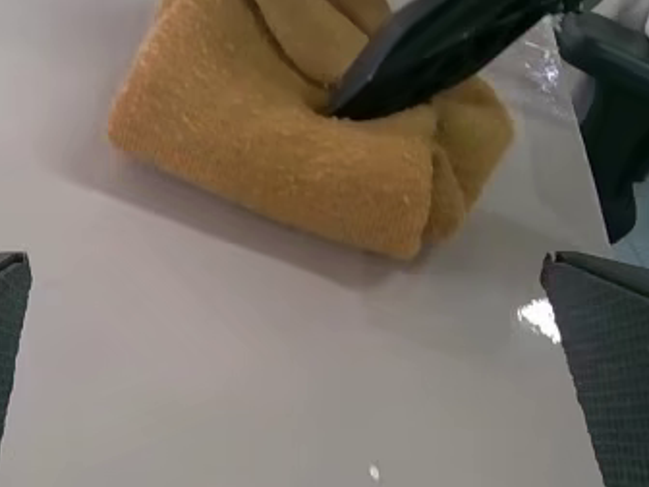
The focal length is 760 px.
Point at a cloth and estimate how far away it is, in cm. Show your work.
Position in the image: (269, 10)
Opposite edges: (158, 12), (495, 162)
Apparent size = sqrt((495 - 158)^2 + (162 - 12)^2) = 369 px
Real size: about 9.4 cm
Depth = focal length * real size / apparent size = 760 * 9.4 / 369 = 19.4 cm
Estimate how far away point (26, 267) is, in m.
0.099
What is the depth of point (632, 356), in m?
0.082
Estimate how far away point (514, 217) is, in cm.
20.5
